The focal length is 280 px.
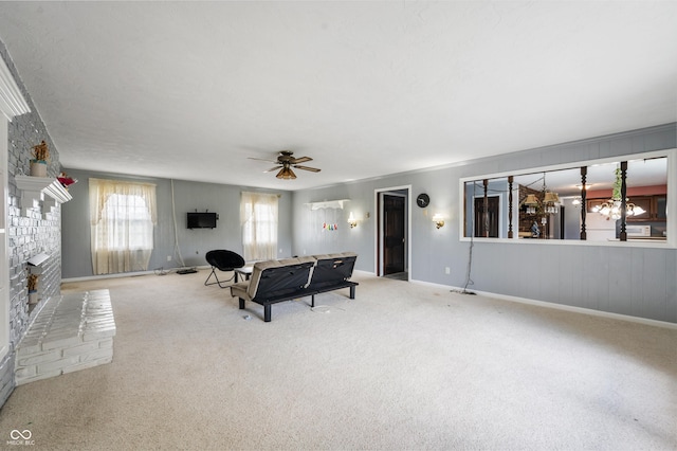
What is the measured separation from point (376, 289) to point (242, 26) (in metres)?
4.67

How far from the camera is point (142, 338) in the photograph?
3.12 metres

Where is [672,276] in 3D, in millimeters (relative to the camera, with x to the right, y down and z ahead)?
(4017, 618, 3426)

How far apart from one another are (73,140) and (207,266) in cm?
461

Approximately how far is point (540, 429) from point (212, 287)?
5.38 meters

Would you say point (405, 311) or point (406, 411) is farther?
point (405, 311)

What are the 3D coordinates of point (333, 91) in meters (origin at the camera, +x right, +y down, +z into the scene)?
(-0.04, -1.21, 2.57)

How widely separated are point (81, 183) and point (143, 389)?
6.21 meters

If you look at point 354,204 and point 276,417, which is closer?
point 276,417

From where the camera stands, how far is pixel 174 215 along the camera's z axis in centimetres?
742

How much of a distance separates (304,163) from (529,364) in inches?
179

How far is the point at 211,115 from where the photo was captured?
3135mm

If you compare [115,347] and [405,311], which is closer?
[115,347]

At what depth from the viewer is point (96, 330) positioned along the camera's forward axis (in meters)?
2.54

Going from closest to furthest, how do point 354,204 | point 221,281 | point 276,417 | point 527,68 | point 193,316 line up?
1. point 276,417
2. point 527,68
3. point 193,316
4. point 221,281
5. point 354,204

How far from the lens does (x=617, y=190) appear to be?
4.04m

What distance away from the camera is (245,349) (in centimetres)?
284

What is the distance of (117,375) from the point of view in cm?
236

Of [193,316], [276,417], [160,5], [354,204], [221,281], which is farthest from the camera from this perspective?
[354,204]

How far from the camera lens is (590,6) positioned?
1589mm

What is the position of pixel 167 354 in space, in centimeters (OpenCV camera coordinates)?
(-164, 124, 274)

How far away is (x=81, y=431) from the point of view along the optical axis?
5.64ft

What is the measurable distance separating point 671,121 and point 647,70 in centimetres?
179
